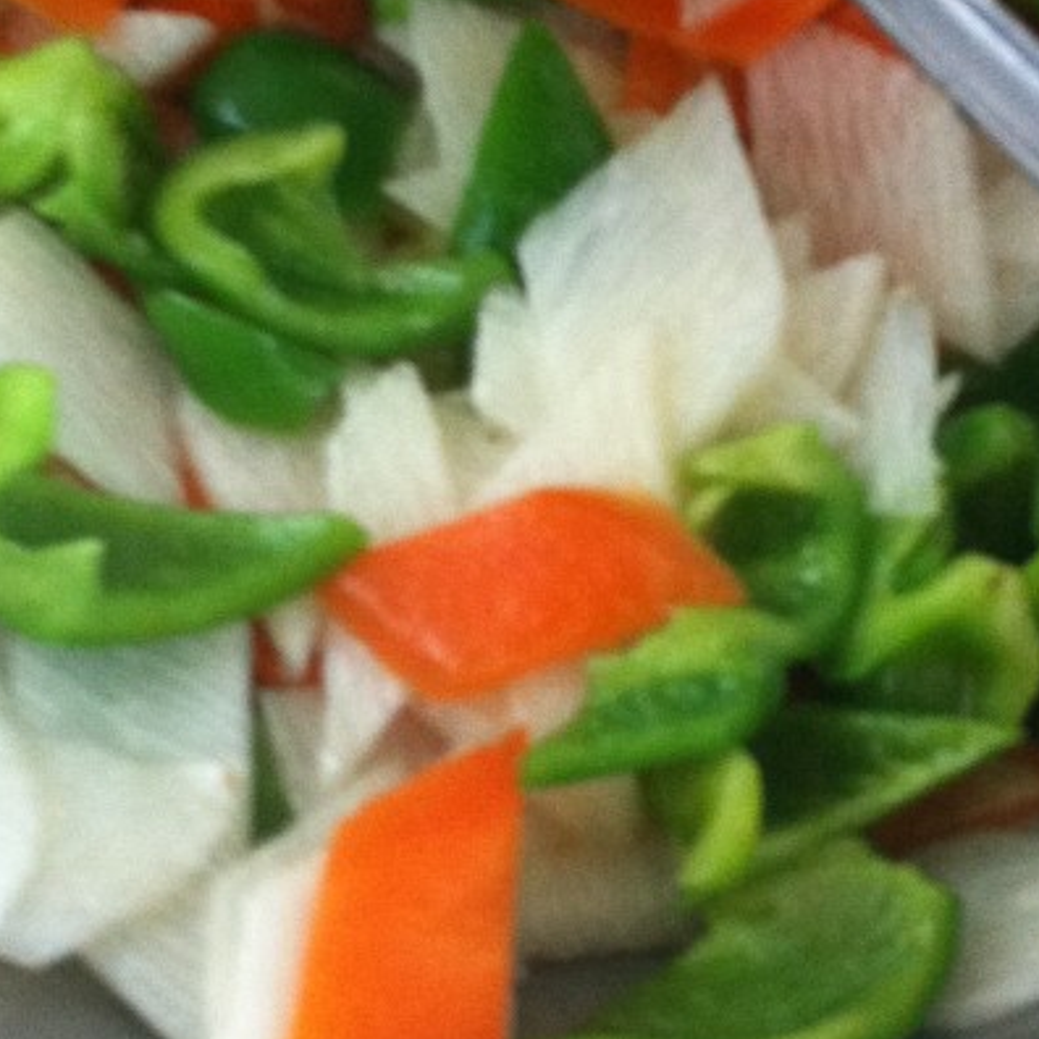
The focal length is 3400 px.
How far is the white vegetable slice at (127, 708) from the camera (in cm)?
36.4
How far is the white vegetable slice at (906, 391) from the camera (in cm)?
37.9
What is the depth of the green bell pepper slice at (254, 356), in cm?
38.3
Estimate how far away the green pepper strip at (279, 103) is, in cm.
40.3
